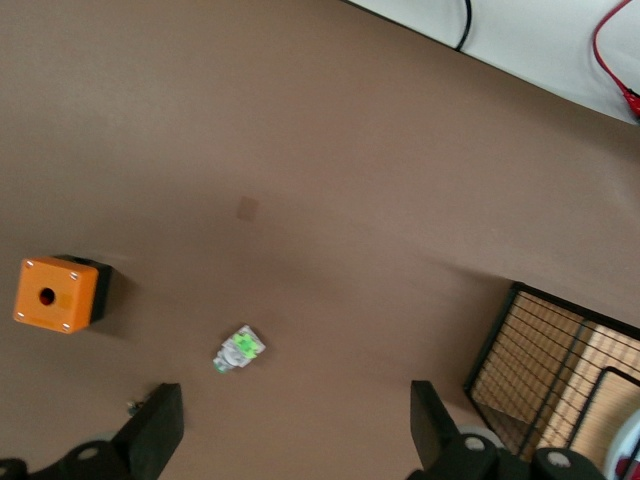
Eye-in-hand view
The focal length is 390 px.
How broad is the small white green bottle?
The physical width of the small white green bottle comes out to 38mm.
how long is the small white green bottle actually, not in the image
The physical length of the small white green bottle comes to roughly 68mm.
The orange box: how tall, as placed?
The orange box rises 65mm from the table.
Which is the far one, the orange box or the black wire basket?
From the camera's viewpoint, the farther of the orange box and the black wire basket is the orange box.
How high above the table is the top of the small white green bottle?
Measured up from the table, the highest point of the small white green bottle is at 29mm.
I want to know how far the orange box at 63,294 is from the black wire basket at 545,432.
The black wire basket at 545,432 lies at a distance from the orange box at 63,294 of about 530mm.
